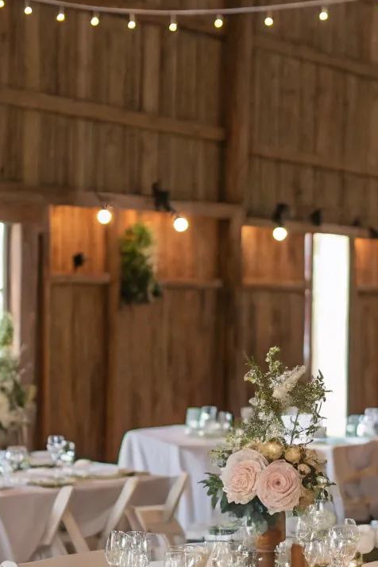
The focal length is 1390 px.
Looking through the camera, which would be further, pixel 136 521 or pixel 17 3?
pixel 17 3

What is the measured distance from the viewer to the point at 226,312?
12.2 m

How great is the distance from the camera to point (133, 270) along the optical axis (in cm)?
1109

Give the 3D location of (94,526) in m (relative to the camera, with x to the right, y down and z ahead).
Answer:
(-0.48, 1.22, 6.96)

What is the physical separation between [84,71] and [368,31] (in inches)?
170

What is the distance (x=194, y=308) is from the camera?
11983mm

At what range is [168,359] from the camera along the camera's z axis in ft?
38.4

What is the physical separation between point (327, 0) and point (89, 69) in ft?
8.51

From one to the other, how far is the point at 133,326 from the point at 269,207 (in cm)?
218

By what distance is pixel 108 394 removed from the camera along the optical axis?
1097cm

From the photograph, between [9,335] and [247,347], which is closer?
[9,335]

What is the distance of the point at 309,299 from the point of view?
1340 centimetres

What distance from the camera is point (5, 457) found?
676 cm

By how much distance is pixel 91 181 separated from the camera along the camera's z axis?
428 inches

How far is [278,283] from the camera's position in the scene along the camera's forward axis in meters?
13.0

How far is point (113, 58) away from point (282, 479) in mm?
7509

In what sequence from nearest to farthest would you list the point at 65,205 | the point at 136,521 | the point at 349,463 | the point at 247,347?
the point at 136,521, the point at 349,463, the point at 65,205, the point at 247,347

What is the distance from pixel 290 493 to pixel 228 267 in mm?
8156

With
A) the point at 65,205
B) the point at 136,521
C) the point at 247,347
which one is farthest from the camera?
the point at 247,347

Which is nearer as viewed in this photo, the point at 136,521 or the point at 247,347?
the point at 136,521

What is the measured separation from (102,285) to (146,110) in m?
1.54

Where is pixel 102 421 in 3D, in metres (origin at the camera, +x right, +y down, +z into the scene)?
(-0.69, 1.10, 11.06)

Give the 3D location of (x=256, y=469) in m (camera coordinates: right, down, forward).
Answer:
(0.20, 0.55, 4.06)
